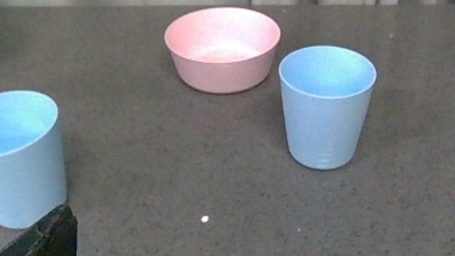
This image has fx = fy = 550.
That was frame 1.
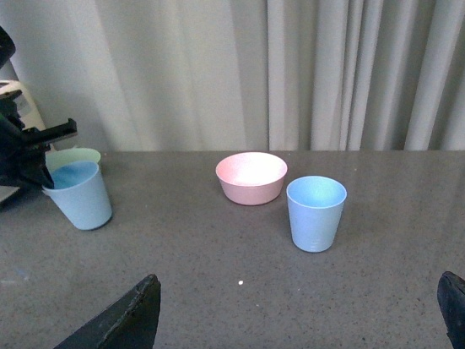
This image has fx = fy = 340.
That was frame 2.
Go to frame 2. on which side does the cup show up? right
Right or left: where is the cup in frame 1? left
